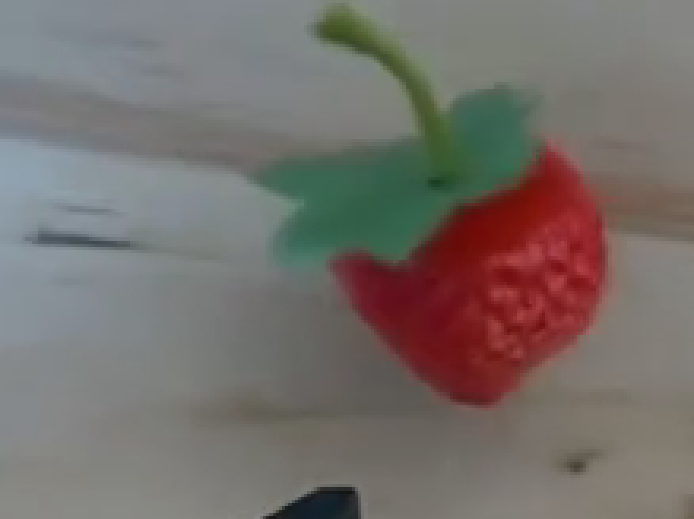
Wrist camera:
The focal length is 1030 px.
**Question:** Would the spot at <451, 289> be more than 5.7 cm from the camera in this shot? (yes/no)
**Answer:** Yes

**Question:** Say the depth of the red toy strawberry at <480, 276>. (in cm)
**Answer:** 12.0 cm

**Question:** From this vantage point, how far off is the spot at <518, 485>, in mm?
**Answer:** 148 mm

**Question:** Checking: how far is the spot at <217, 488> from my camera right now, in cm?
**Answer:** 15.4 cm

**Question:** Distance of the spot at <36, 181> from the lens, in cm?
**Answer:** 15.2 cm

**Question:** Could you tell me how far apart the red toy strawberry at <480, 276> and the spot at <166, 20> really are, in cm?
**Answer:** 5.6 cm

